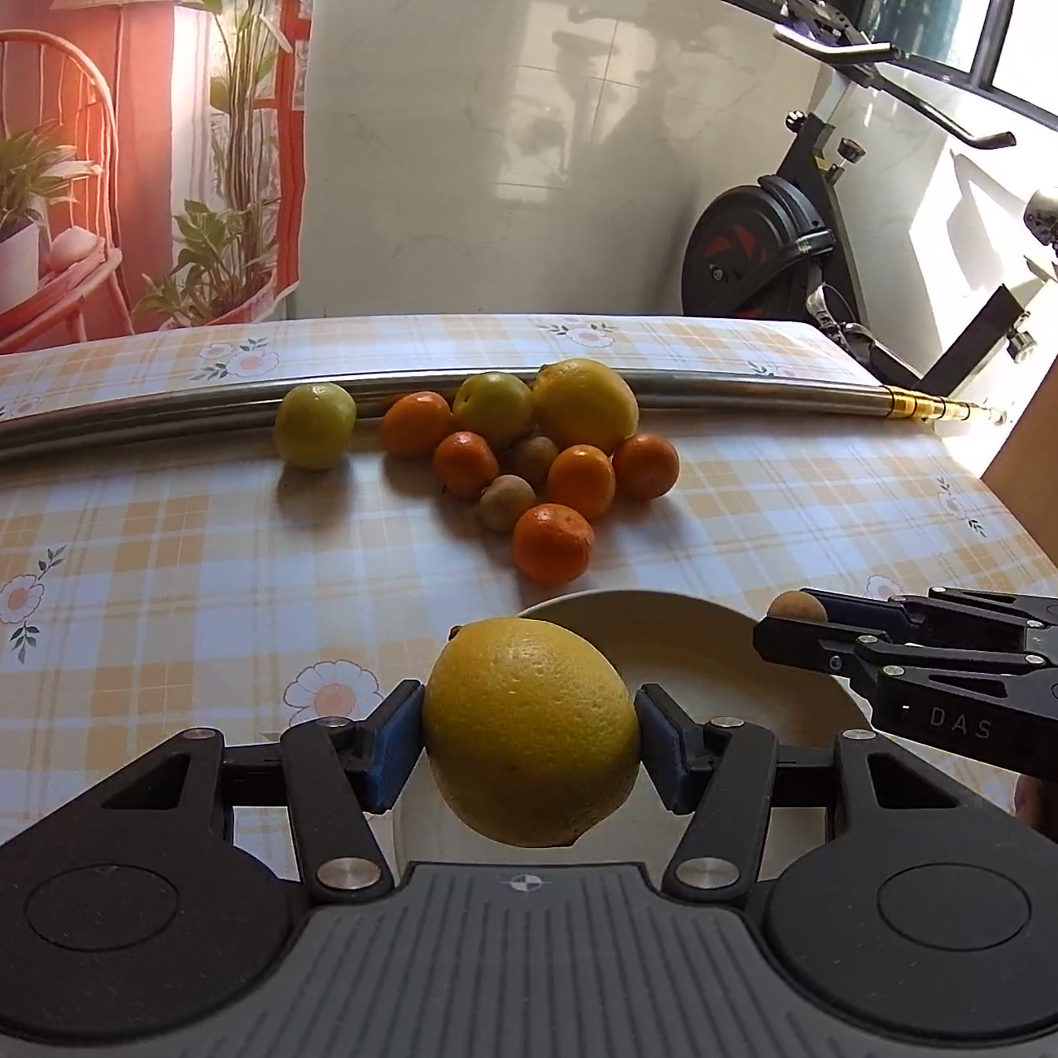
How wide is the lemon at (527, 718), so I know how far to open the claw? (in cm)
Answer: I'd say 4.6 cm.
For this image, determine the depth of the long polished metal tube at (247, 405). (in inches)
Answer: Roughly 12.4 in from the viewpoint.
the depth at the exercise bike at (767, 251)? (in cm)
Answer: Depth: 111.2 cm.
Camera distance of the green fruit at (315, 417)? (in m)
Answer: 0.290 m, roughly.
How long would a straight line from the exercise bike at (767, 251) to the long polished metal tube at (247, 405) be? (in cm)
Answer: It's about 117.7 cm.
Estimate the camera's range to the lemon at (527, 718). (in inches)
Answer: It's about 4.7 in away.
